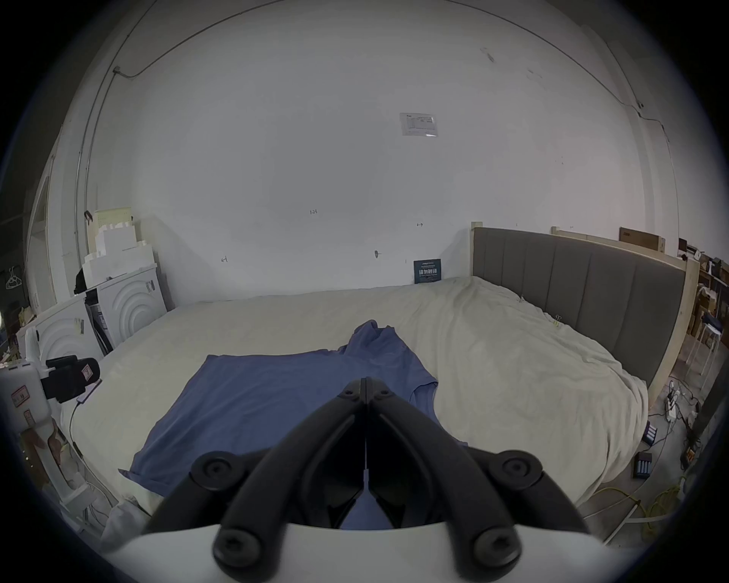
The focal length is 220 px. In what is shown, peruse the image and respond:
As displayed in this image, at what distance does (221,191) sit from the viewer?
3.566 feet

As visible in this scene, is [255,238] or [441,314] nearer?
[441,314]

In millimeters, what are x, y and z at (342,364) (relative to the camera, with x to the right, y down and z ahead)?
(-56, 189, 538)

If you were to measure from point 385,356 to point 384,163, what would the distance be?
3.486 ft

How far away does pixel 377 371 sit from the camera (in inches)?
19.75

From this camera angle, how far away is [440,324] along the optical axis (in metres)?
0.68

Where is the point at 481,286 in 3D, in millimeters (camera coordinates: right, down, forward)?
(566, -27, 946)

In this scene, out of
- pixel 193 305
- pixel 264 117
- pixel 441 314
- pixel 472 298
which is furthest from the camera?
pixel 193 305

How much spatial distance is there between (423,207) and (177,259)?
5.712 feet

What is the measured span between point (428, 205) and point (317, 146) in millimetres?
744

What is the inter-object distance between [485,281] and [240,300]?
141.0cm

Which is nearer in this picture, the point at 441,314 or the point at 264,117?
the point at 441,314

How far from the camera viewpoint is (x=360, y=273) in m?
1.29

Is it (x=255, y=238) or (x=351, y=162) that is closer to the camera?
(x=351, y=162)

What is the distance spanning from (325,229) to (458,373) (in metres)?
1.03

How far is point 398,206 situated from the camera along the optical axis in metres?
1.18

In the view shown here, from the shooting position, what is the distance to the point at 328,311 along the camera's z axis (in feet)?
3.00

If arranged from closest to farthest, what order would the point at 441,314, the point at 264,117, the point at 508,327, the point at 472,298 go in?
the point at 508,327 → the point at 441,314 → the point at 472,298 → the point at 264,117

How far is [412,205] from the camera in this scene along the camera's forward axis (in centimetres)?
117.9

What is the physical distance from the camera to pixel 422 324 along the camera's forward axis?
2.298 feet

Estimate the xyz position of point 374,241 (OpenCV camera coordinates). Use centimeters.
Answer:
(6.3, -29.3, 123.5)

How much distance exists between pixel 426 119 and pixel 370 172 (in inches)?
20.45

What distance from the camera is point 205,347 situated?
0.65 m
